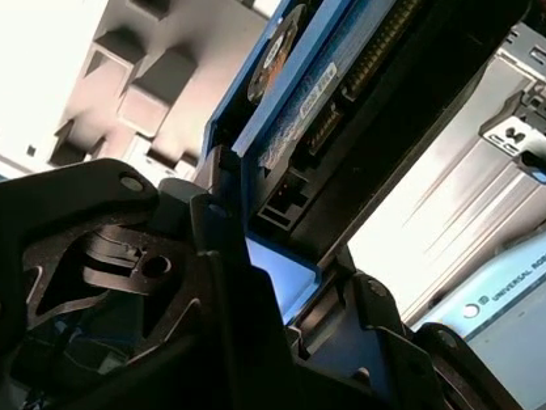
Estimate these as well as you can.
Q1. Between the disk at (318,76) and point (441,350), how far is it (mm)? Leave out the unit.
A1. 75

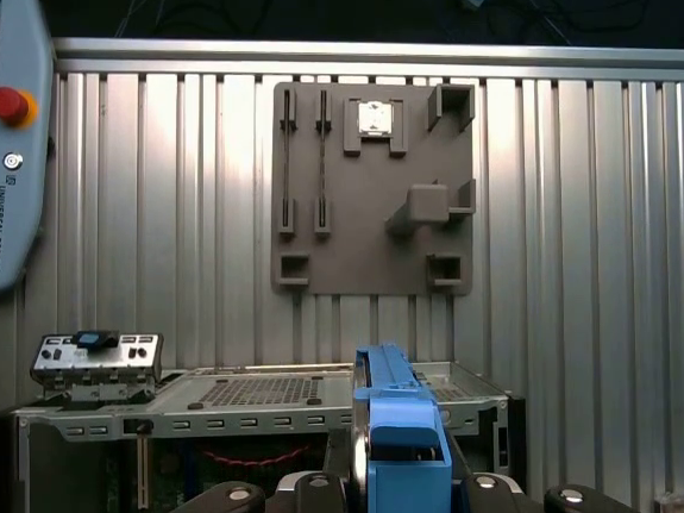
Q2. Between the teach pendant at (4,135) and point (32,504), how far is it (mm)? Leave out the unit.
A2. 334

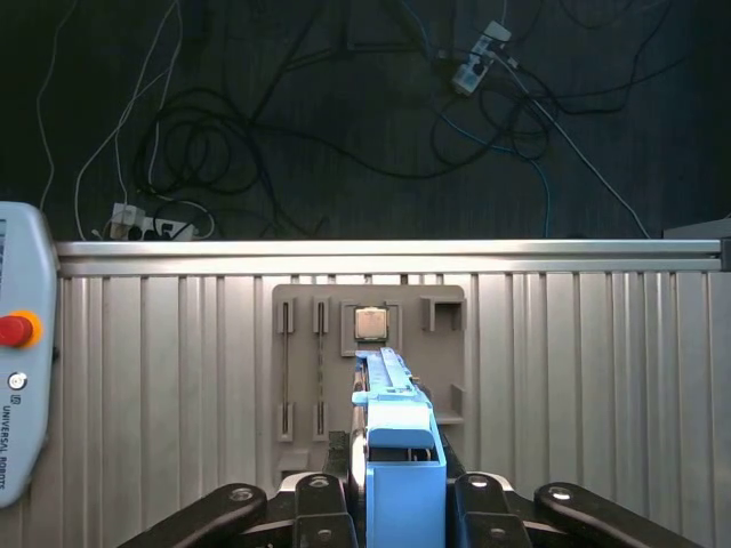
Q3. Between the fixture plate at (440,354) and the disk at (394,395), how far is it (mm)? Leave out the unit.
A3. 363

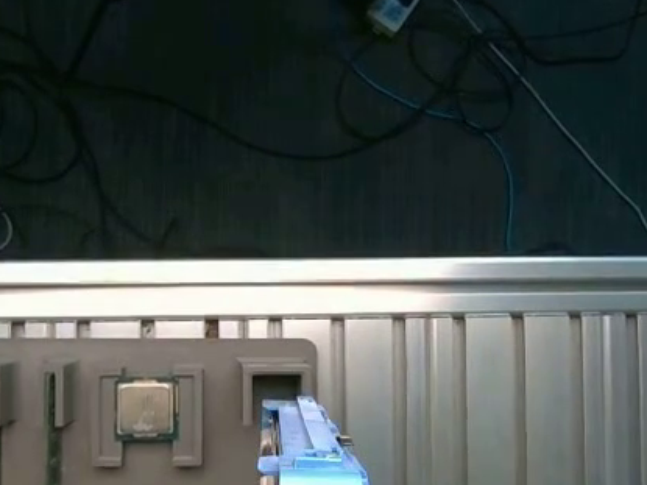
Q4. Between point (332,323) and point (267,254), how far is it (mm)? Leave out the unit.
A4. 830

